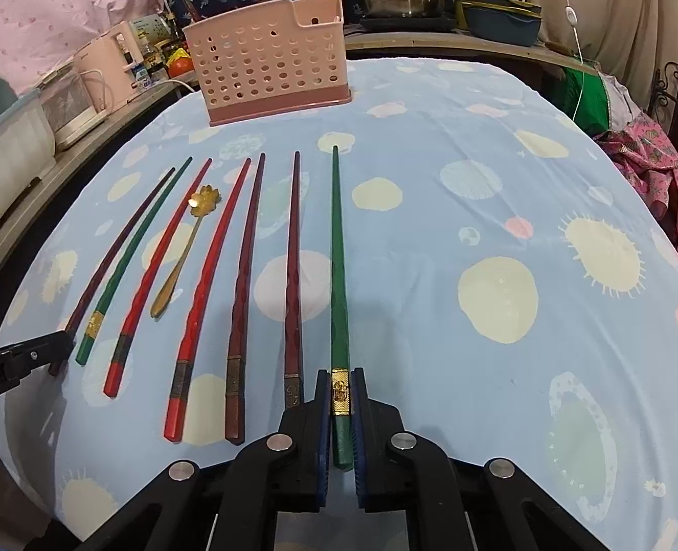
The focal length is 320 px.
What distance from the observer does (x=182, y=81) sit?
2.046 feet

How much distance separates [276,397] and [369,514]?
0.208 ft

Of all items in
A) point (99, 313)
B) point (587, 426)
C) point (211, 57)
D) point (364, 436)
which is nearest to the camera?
point (364, 436)

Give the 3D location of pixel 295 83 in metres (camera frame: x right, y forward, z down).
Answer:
(-0.051, 0.323, -0.228)

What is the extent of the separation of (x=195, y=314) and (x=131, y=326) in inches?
2.02

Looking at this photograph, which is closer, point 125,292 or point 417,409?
point 417,409

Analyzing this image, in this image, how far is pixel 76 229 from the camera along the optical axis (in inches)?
10.74

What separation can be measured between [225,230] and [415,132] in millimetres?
184

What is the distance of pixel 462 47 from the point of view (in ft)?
1.834

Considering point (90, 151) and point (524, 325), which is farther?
point (90, 151)

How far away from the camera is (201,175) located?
268 mm

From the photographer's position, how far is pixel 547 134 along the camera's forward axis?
252 mm

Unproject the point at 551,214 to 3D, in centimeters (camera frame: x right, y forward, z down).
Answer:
(14.3, 17.6, -4.5)

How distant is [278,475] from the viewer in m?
0.059

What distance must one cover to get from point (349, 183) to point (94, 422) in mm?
228

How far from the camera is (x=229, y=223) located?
0.212 m

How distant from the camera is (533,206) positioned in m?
0.183
